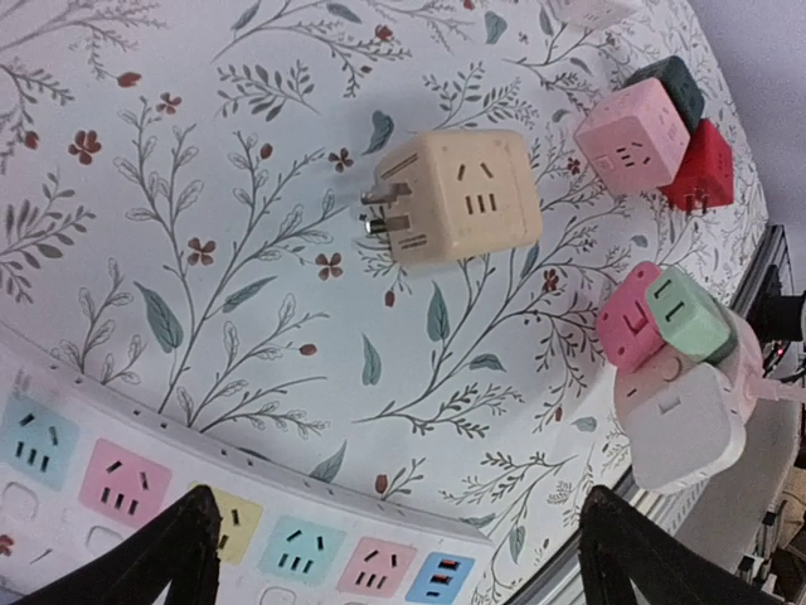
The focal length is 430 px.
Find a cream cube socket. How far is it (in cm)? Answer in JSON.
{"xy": [455, 194], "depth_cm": 17.4}
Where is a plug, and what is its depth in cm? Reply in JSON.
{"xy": [693, 324], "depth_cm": 17.9}
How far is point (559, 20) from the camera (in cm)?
28.6
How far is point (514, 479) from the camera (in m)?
0.26
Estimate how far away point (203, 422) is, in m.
0.18
